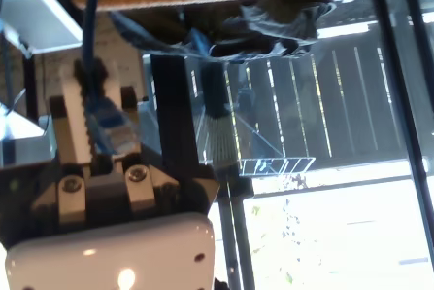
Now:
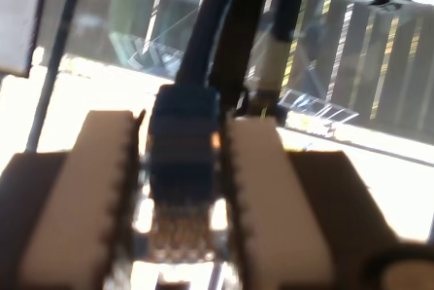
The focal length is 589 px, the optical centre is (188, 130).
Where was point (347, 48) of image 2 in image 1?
[281, 101]
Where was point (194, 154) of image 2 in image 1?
moved
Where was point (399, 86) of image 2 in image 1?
[341, 117]
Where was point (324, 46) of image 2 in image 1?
[260, 107]
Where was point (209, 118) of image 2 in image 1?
moved
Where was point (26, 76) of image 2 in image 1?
out of view
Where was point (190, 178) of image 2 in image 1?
moved
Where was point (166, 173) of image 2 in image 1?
moved
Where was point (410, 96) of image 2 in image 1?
[355, 123]
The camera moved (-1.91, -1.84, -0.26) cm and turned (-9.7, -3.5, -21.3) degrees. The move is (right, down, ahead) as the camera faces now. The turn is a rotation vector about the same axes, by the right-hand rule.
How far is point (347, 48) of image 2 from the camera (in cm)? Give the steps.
Same point in image 1: (281, 101)
Lens distortion: small
With the camera's turn undone = (281, 101) rotated by (9.7, 3.5, 21.3) degrees = (343, 45)
Parallax in x = 343 - 347 = -4 px, too small to triangulate
Depth ≈ 294.7 cm
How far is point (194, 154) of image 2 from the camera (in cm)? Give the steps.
Same point in image 1: it moved, so can't triangulate
Depth ≈ 11.2 cm
